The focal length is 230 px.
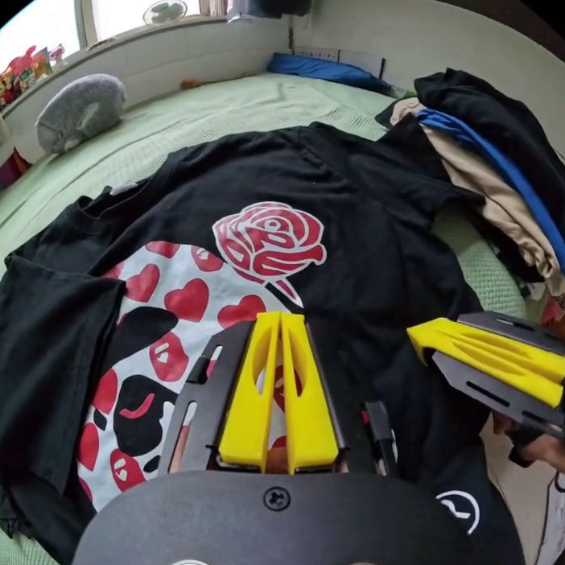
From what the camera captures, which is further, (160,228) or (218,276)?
(160,228)

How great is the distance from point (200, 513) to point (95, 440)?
201mm

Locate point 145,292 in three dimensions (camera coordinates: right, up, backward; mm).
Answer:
(-144, -5, -213)

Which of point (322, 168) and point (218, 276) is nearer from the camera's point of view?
point (218, 276)

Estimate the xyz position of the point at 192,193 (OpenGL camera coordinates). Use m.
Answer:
(-0.124, 0.128, -0.297)

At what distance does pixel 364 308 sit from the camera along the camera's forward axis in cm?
19.6

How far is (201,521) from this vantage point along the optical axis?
0.031 m

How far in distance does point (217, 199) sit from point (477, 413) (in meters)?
0.379

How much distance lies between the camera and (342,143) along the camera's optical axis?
34.1cm

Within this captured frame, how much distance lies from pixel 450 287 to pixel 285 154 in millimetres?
301

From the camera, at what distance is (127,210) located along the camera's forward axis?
27.1 cm

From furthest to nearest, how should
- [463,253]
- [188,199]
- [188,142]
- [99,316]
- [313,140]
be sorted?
[188,142]
[313,140]
[188,199]
[463,253]
[99,316]

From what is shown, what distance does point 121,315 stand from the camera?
0.655 feet

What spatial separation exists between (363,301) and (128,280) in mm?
245

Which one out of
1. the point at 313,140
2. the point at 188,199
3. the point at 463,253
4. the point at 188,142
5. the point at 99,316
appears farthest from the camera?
the point at 188,142

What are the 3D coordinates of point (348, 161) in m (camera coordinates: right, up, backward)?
(0.097, 0.187, -0.317)

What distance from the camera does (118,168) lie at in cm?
39.4

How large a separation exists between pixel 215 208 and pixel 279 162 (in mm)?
127

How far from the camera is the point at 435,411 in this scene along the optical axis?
0.144 meters

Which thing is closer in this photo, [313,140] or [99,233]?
[99,233]

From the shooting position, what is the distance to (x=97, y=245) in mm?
251

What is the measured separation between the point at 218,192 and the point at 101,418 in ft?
0.977

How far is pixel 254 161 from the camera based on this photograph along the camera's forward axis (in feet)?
1.092
